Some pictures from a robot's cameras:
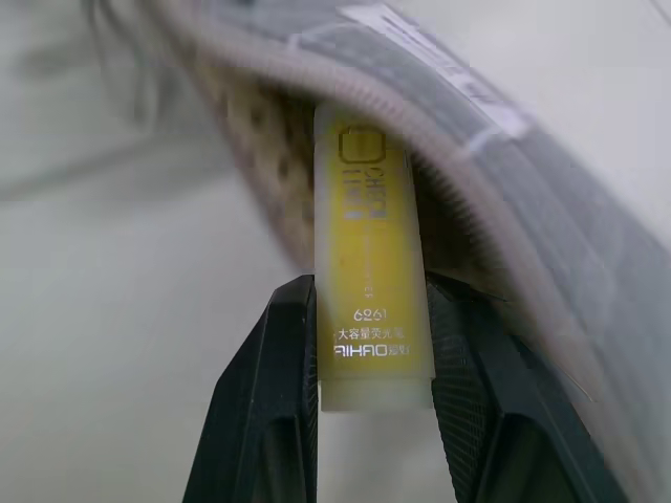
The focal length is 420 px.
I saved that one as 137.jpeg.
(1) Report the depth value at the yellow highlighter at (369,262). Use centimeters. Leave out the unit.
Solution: 8.6
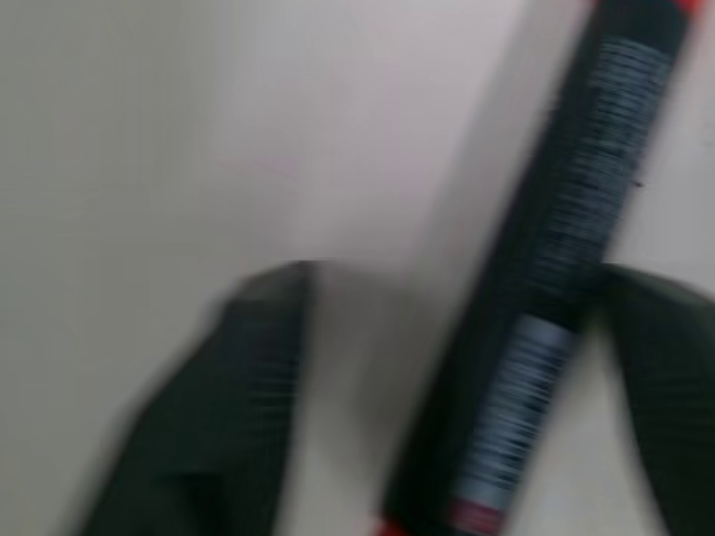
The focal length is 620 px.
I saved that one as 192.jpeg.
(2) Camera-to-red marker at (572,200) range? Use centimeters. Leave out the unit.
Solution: 8.8
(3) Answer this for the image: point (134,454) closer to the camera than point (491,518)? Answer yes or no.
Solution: yes
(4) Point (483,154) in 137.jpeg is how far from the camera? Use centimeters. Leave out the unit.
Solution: 7.5
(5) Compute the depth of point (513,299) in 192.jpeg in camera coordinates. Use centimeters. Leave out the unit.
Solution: 8.8
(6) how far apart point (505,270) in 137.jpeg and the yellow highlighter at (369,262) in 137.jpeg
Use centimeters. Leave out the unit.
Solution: 2.6
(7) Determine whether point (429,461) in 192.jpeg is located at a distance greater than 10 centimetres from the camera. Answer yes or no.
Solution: no
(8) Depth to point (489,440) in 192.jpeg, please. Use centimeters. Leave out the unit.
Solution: 8.6
